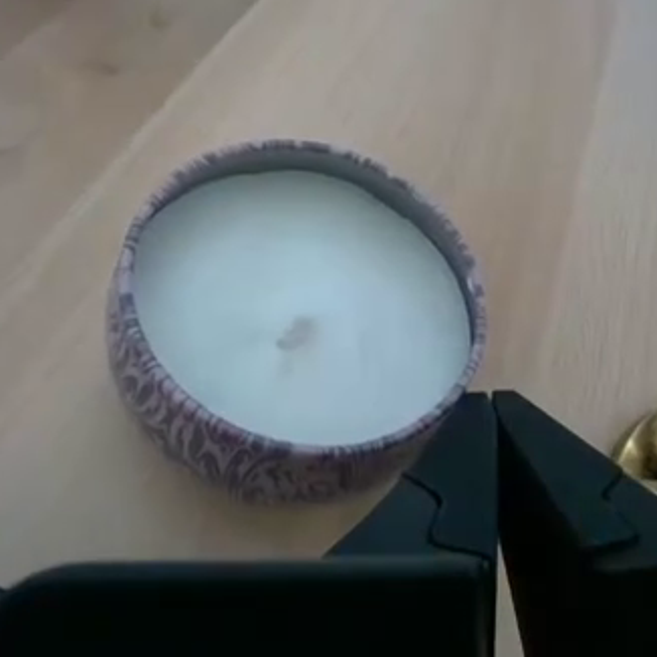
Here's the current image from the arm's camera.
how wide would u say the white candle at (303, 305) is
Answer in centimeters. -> Approximately 5.5 centimeters.
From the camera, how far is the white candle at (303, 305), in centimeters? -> Roughly 10.9 centimeters from the viewpoint.
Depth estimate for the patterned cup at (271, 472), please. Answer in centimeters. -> About 9.6 centimeters from the camera.
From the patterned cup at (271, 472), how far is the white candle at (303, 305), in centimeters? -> Just about 2.8 centimeters.
